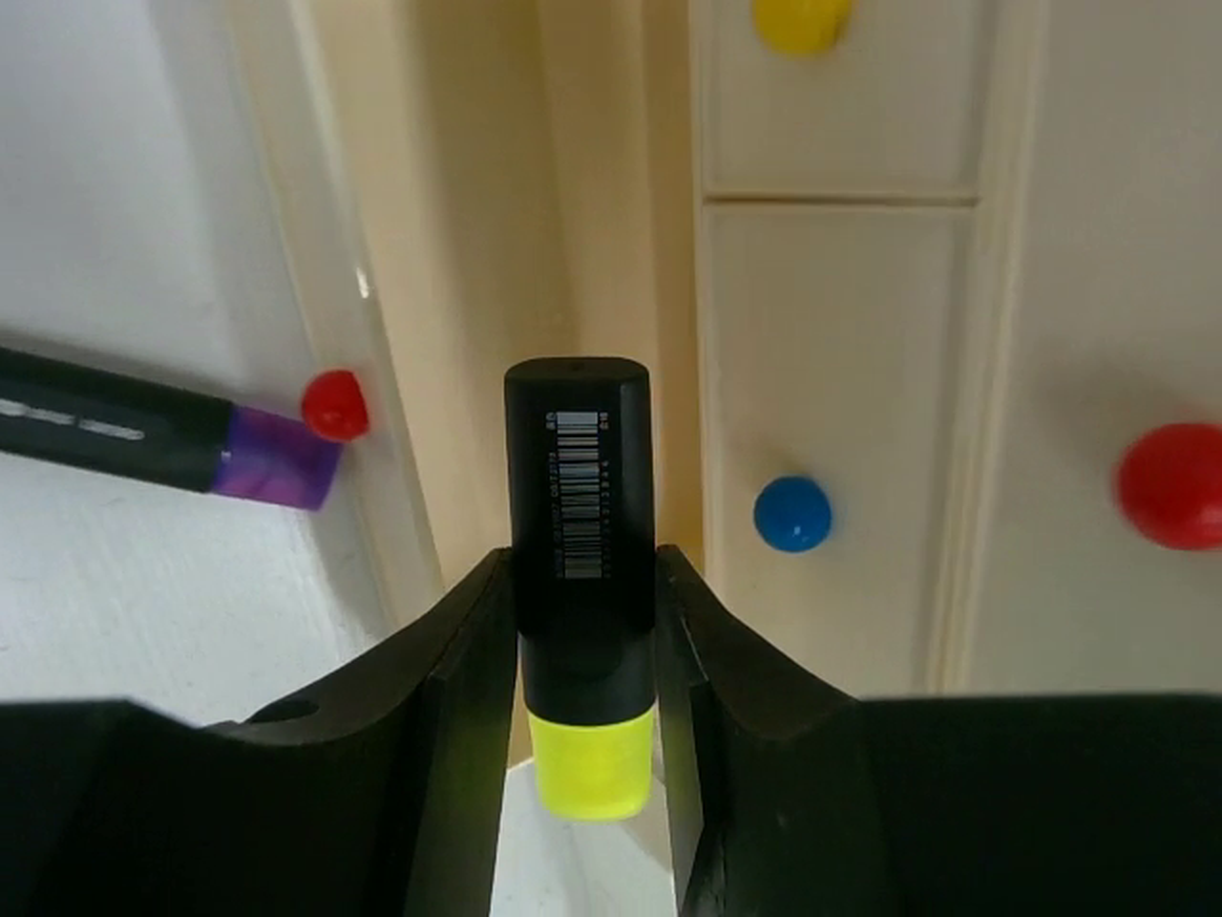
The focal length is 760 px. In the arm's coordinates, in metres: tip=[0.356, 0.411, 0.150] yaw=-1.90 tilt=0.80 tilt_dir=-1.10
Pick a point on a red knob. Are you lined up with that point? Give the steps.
Red knob: at (1169, 476)
Where the gripper would land if it went straight down: (375, 425)
Error right in the picture ≈ 0.053 m
Error up in the picture ≈ 0.029 m, after correcting for the viewing angle (in raw pixels, the point is below the landing spot)
Picture right, in the arm's axes = (cos(yaw), sin(yaw)) = (cos(-1.90), sin(-1.90)) = (-0.323, -0.946)
Picture up, in the arm's axes = (-sin(yaw), cos(yaw)) = (0.946, -0.323)
Move = error right × picture right + error up × picture up = 0.053 × (-0.323, -0.946) + 0.029 × (0.946, -0.323) = (0.010, -0.060) m
Goal = tip + move = (0.356, 0.411) + (0.010, -0.060) = (0.366, 0.351) m
Length of the move = √(0.010² + (-0.060)²) = 0.061 m
Lined up (within 0.02 m)? 0.061 ≥ 0.02, so no
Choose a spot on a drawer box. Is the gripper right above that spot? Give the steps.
Drawer box: at (829, 300)
Where the gripper would land if it went straight down: (375, 425)
Error right in the picture ≈ 0.062 m
Error up in the picture ≈ 0.047 m
Picture right, in the arm's axes = (cos(yaw), sin(yaw)) = (cos(-1.90), sin(-1.90)) = (-0.323, -0.946)
Picture up, in the arm's axes = (-sin(yaw), cos(yaw)) = (0.946, -0.323)
Move = error right × picture right + error up × picture up = 0.062 × (-0.323, -0.946) + 0.047 × (0.946, -0.323) = (0.024, -0.074) m
Goal = tip + move = (0.356, 0.411) + (0.024, -0.074) = (0.380, 0.337) m
Length of the move = √(0.024² + (-0.074)²) = 0.078 m
Lined up (within 0.02 m)? 0.078 ≥ 0.02, so no
